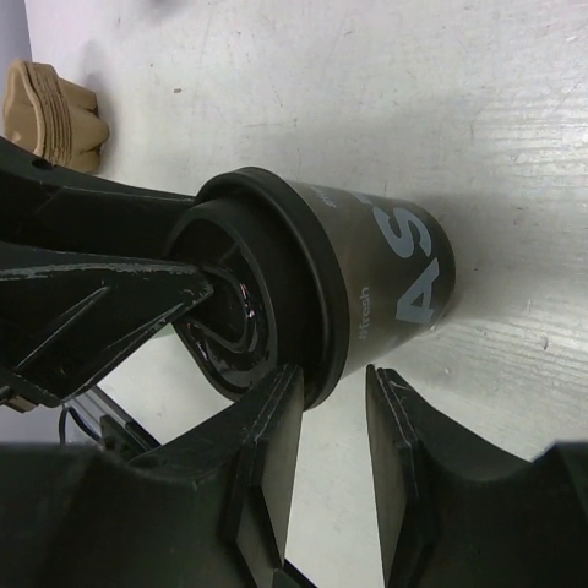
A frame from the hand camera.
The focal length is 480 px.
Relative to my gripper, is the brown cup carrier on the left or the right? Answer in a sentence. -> Pretty sure it's left.
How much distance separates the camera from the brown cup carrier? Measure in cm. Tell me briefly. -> 43.1 centimetres or so.
